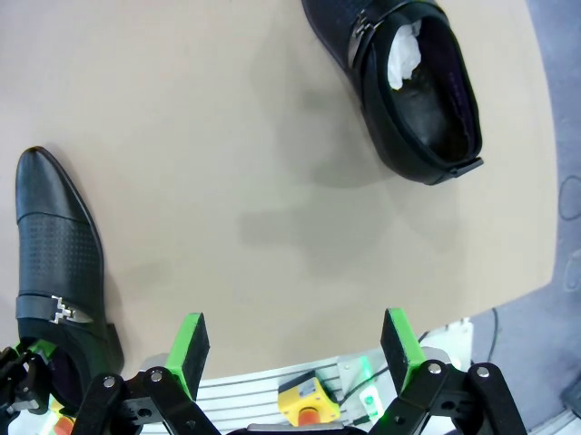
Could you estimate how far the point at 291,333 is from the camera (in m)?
0.330

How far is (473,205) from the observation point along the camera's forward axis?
30.2 cm

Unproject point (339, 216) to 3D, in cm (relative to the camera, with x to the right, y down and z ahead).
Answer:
(4.5, -0.7, 29.9)

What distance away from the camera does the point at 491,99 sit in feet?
0.899

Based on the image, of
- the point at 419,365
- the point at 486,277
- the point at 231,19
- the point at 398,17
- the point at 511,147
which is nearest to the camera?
the point at 419,365

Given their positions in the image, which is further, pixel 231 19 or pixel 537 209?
pixel 537 209

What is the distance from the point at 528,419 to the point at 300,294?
268.3 cm

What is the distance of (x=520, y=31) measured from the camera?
253mm

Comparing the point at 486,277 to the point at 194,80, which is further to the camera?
the point at 486,277

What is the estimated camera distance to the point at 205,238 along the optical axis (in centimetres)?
29.9

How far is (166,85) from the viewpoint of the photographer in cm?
26.1

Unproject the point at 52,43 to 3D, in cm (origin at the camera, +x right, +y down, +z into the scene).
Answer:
(-24.5, -18.6, 23.7)

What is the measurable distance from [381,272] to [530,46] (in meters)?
0.308

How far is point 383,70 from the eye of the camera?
193 mm

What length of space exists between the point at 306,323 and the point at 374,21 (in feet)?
0.912

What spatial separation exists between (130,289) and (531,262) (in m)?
0.460

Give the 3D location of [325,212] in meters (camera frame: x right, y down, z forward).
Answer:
(0.031, -0.010, 0.298)

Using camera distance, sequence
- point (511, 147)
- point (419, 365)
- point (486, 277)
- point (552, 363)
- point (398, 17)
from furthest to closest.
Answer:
point (552, 363)
point (486, 277)
point (511, 147)
point (398, 17)
point (419, 365)

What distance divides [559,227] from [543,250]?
1.427m

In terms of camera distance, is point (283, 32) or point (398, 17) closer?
point (398, 17)

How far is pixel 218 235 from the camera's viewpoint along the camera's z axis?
0.299m

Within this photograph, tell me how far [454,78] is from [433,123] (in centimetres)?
4.0

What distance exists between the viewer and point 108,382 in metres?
0.082
